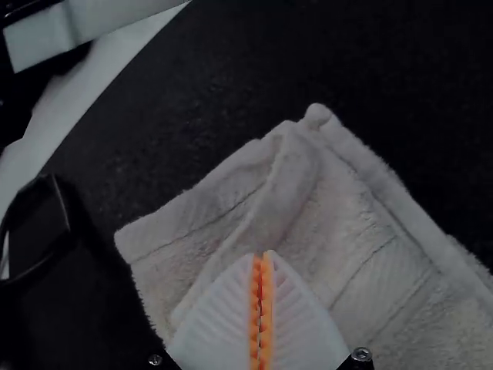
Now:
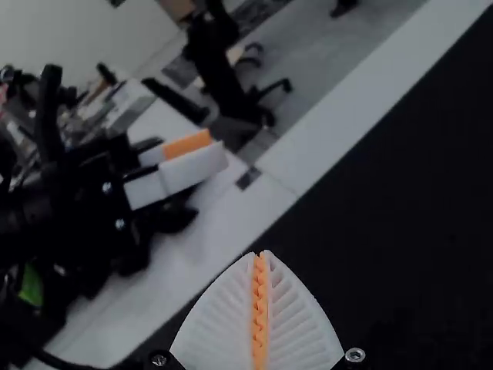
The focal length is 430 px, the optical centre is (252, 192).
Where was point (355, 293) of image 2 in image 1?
[358, 18]
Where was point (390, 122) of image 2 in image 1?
out of view
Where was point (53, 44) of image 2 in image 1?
out of view
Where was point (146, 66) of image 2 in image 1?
out of view
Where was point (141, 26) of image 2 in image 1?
out of view
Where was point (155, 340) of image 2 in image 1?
[73, 138]
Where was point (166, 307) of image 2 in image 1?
[94, 93]
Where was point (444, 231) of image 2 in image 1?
out of view
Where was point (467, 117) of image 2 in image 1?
out of view
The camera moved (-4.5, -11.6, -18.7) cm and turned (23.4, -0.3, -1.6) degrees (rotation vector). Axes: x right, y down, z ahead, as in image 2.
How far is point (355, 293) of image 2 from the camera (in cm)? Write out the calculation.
Match in image 1: (358, 18)
Lens distortion: too large to triangulate
Estimated depth ≈ 45.2 cm
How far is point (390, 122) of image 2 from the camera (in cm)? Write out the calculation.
Match in image 1: out of view, so can't triangulate
Estimated depth ≈ 62.0 cm
